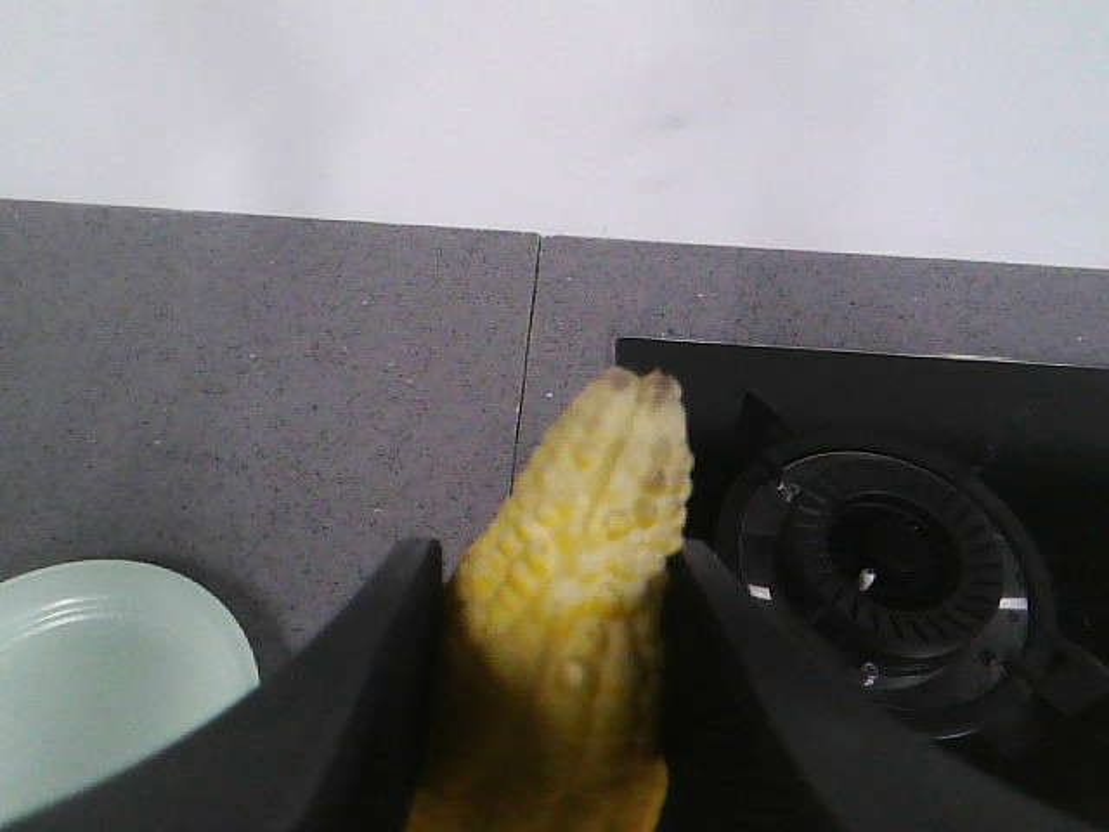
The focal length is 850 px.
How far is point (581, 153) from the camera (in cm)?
60.1
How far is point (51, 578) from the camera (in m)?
0.445
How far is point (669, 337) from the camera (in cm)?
59.7
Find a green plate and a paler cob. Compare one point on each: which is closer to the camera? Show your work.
Green plate: pixel (103, 676), depth: about 43.2 cm
Paler cob: pixel (590, 503), depth: about 10.8 cm
Comparison: 10.8 < 43.2
Closer to the camera: paler cob
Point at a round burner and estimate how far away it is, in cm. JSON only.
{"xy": [884, 553], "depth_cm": 44.9}
